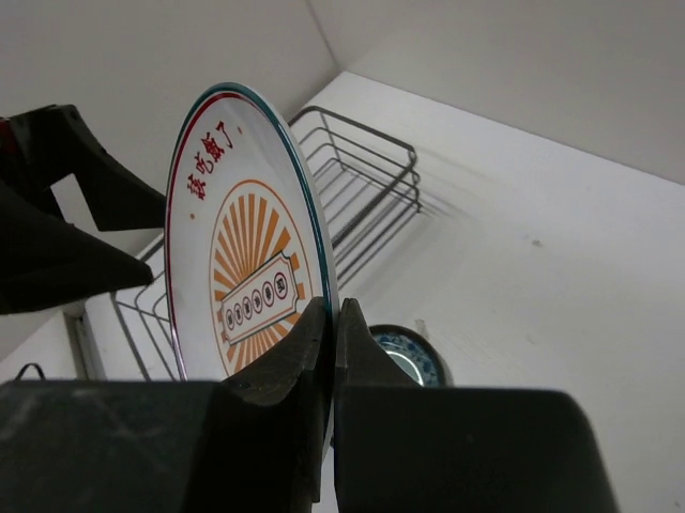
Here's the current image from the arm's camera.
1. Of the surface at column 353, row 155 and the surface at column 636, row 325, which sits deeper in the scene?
the surface at column 353, row 155
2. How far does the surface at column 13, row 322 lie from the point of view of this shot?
approx. 76.0 cm
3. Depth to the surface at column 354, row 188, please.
approx. 66.5 cm
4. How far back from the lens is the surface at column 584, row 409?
approx. 37.9 cm
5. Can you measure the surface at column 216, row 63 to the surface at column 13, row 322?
approx. 60.1 cm
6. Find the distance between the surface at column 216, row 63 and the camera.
approx. 75.3 cm
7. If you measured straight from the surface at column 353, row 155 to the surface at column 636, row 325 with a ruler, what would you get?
approx. 42.7 cm
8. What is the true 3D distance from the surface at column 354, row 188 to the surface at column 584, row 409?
approx. 43.0 cm
